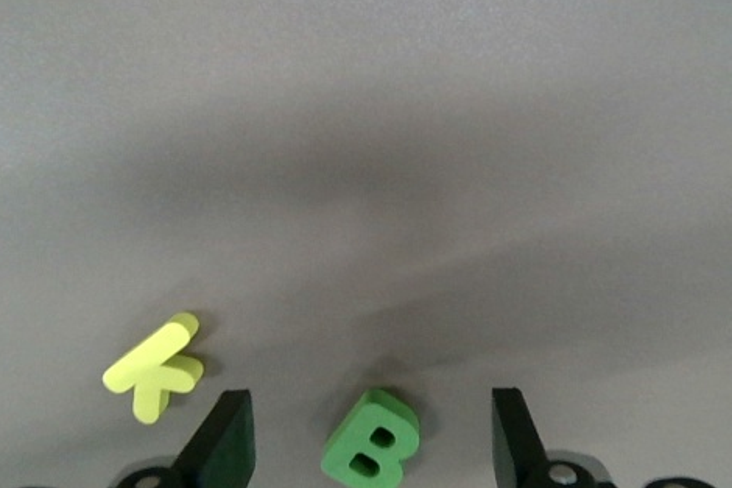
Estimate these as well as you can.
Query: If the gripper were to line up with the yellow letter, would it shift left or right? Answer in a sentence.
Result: It's left for the yellow letter.
